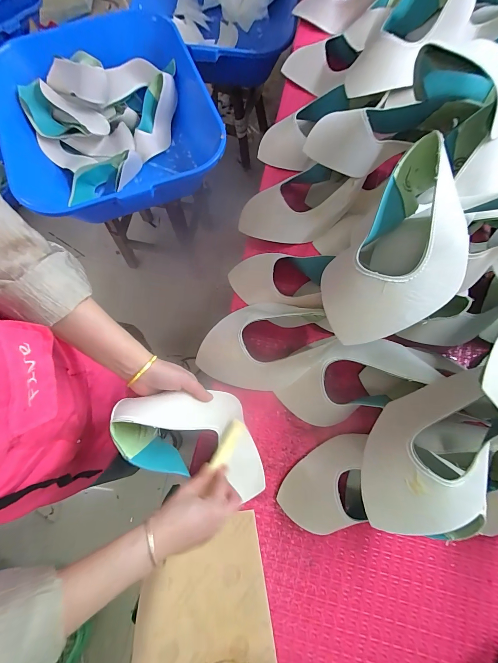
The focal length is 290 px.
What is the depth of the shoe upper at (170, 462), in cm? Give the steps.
Opposite edges: (111, 414), (262, 464)
Actual size ≈ 22.5 cm
Size in the image = √((262 - 111)² + (464 - 414)²) = 159 px
Distance = focal length · actual size / size in the image = 290 · 22.5 / 159 = 41.0 cm
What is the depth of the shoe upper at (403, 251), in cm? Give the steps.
Opposite edges: (450, 166), (334, 334)
Actual size ≈ 25.4 cm
Size in the image = √((450 - 334)² + (334 - 166)²) = 204 px
Distance = focal length · actual size / size in the image = 290 · 25.4 / 204 = 36.1 cm
